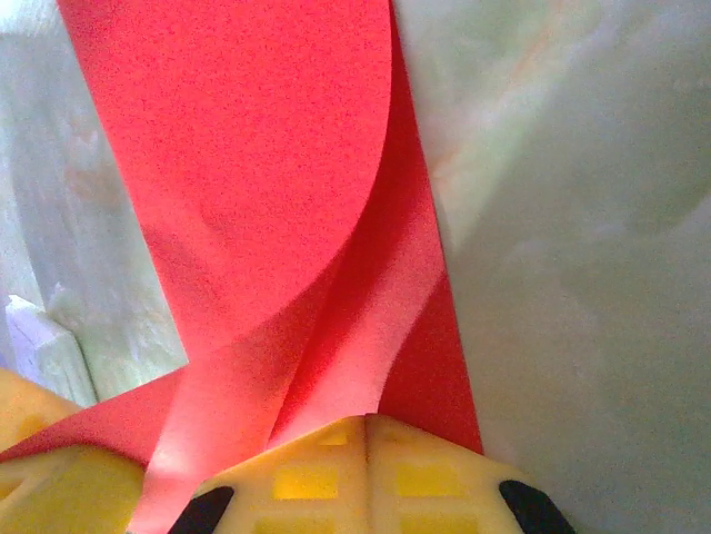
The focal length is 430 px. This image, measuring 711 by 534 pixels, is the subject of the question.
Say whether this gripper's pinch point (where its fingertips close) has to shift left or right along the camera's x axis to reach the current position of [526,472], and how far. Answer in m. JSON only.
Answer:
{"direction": "right", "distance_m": 0.026}

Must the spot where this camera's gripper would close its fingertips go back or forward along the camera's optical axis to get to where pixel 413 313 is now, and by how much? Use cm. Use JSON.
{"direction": "back", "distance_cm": 1.9}

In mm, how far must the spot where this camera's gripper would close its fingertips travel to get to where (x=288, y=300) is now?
34

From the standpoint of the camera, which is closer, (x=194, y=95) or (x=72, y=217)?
(x=194, y=95)

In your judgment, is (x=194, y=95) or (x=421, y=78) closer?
(x=421, y=78)

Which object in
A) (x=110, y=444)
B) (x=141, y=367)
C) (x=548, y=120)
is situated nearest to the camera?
(x=548, y=120)

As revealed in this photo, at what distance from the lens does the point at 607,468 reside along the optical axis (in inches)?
2.41

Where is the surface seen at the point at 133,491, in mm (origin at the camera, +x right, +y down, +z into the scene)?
(-41, 41, 79)

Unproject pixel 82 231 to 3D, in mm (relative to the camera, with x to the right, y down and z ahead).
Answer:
(-118, -15, 183)

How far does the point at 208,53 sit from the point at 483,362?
0.264 ft

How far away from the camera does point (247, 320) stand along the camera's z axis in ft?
0.365

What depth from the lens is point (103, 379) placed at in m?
0.232

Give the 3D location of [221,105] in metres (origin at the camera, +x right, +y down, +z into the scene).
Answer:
(-0.029, -0.034, 0.091)

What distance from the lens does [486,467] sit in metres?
0.067

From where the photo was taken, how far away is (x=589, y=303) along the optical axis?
0.056m

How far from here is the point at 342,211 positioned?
7.8 cm

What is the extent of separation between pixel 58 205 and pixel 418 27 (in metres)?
0.198

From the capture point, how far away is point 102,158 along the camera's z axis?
0.146 meters

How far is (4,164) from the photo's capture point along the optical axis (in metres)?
0.237

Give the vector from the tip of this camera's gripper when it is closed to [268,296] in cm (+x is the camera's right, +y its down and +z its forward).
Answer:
(-2.3, -3.0, 0.8)

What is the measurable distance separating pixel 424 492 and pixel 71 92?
0.545ft

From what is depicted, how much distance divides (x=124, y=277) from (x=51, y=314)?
0.148 meters

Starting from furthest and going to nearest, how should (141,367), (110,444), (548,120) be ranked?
1. (141,367)
2. (110,444)
3. (548,120)

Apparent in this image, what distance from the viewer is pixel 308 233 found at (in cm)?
8.5

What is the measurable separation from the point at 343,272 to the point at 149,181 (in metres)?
0.074

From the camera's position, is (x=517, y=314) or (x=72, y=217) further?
(x=72, y=217)

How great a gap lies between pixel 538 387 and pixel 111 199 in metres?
0.150
